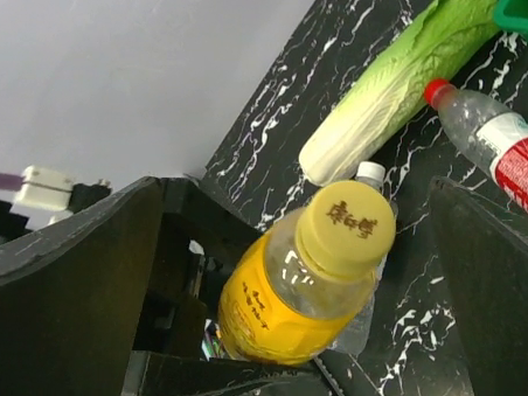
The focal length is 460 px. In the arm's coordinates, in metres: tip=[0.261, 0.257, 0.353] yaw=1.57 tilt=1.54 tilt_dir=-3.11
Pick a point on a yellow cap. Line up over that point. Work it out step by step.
Yellow cap: at (346, 230)
Where the gripper would land: (310, 198)
Gap right in the picture ≈ 0.008 m
Gap up in the picture ≈ -0.012 m
Picture right, in the arm's axes = (cos(yaw), sin(yaw)) = (cos(1.57), sin(1.57)) = (0.001, 1.000)
Picture up, in the arm's axes = (-sin(yaw), cos(yaw)) = (-1.000, 0.001)
Move = gap right × picture right + gap up × picture up = 0.008 × (0.001, 1.000) + (-0.012) × (-1.000, 0.001) = (0.012, 0.008) m
New position = tip + move = (0.261, 0.257) + (0.012, 0.008) = (0.273, 0.265) m
Length of the move = √(0.012² + 0.008²) = 0.014 m
Lined up already (within 0.02 m)? 0.014 < 0.02, so yes
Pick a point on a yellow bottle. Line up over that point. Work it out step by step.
Yellow bottle: at (301, 283)
Where the gripper would land: (310, 198)
Gap right in the picture ≈ -0.026 m
Gap up in the picture ≈ -0.017 m
Picture right, in the arm's axes = (cos(yaw), sin(yaw)) = (cos(1.57), sin(1.57)) = (0.001, 1.000)
Picture up, in the arm's axes = (-sin(yaw), cos(yaw)) = (-1.000, 0.001)
Move = gap right × picture right + gap up × picture up = -0.026 × (0.001, 1.000) + (-0.017) × (-1.000, 0.001) = (0.017, -0.026) m
New position = tip + move = (0.261, 0.257) + (0.017, -0.026) = (0.278, 0.231) m
Length of the move = √(0.017² + (-0.026)²) = 0.031 m
Lined up already (within 0.02 m)? 0.031 ≥ 0.02, so no
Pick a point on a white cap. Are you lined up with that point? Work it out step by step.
White cap: at (369, 169)
Where the gripper would land: (310, 198)
Gap right in the picture ≈ -0.143 m, after correcting for the viewing angle (in raw pixels, the point is right of the landing spot)
Gap up in the picture ≈ 0.201 m
Picture right, in the arm's axes = (cos(yaw), sin(yaw)) = (cos(1.57), sin(1.57)) = (0.001, 1.000)
Picture up, in the arm's axes = (-sin(yaw), cos(yaw)) = (-1.000, 0.001)
Move = gap right × picture right + gap up × picture up = -0.143 × (0.001, 1.000) + 0.201 × (-1.000, 0.001) = (-0.201, -0.143) m
New position = tip + move = (0.261, 0.257) + (-0.201, -0.143) = (0.060, 0.114) m
Length of the move = √((-0.201)² + (-0.143)²) = 0.247 m
Lined up (within 0.02 m)? 0.247 ≥ 0.02, so no
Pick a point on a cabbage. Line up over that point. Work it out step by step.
Cabbage: at (450, 32)
Where the gripper would land: (310, 198)
Gap right in the picture ≈ -0.009 m, after correcting for the viewing angle (in raw pixels, the point is right of the landing spot)
Gap up in the picture ≈ 0.309 m
Picture right, in the arm's axes = (cos(yaw), sin(yaw)) = (cos(1.57), sin(1.57)) = (0.001, 1.000)
Picture up, in the arm's axes = (-sin(yaw), cos(yaw)) = (-1.000, 0.001)
Move = gap right × picture right + gap up × picture up = -0.009 × (0.001, 1.000) + 0.309 × (-1.000, 0.001) = (-0.309, -0.009) m
New position = tip + move = (0.261, 0.257) + (-0.309, -0.009) = (-0.048, 0.248) m
Length of the move = √((-0.309)² + (-0.009)²) = 0.309 m
Lined up already (within 0.02 m)? 0.309 ≥ 0.02, so no
